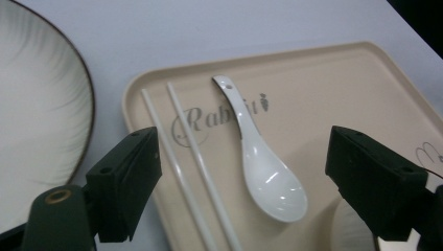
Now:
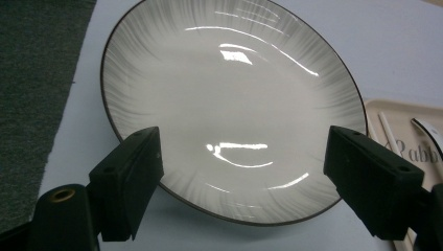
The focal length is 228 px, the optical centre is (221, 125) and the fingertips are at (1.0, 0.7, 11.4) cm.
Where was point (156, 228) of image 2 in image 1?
out of view
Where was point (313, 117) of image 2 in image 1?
[50, 123]
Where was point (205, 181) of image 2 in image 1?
out of view
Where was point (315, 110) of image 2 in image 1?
[53, 111]
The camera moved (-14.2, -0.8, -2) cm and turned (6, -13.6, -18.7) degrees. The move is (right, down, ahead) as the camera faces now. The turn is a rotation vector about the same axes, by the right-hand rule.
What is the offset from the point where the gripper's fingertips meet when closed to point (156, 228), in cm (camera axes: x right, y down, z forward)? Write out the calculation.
In image 1: out of view, so can't triangulate
Depth ≈ 12.5 cm
Right of the camera = (x - centre x) · depth / focal length = (156 - 221) · 12.5 / 228 = -3.6 cm
Down from the camera = (y - centre y) · depth / focal length = (228 - 125) · 12.5 / 228 = 5.6 cm
From the fingertips = (right, down, depth) - fingertips = (-3.6, 5.6, 12.5) - (1.0, 0.7, 11.4) = (-4.6, 4.9, 1.1) cm
If I closed now, would that point be between the fingertips? no
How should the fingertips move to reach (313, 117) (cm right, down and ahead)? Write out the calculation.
In image 1: (50, 123)
Lens distortion: small
Corrected for the turn = (50, 123) rotated by (-6, 13.6, 18.7) degrees = (127, 106)
Parallax in x = 127 - 313 = -186 px
Pixels from centre = 127 - 221 = -94 px
Depth = (focal length · move right - pixels from centre · move ahead) / parallax = (228 · (-14.2) - (-94) · (-2)) / (-186) = (-3237.6 - 188) / (-186) = -3425.6 / (-186) = 18.4 cm
Right of the camera = (x - centre x) · depth / focal length = (313 - 221) · 18.4 / 228 = 7.4 cm
Down from the camera = (y - centre y) · depth / focal length = (117 - 125) · 18.4 / 228 = -0.6 cm
From the fingertips = (right, down, depth) - fingertips = (7.4, -0.6, 18.4) - (1.0, 0.7, 11.4) = (6.4, -1.3, 7.0) cm
If I closed now, would that point be between the fingertips? no
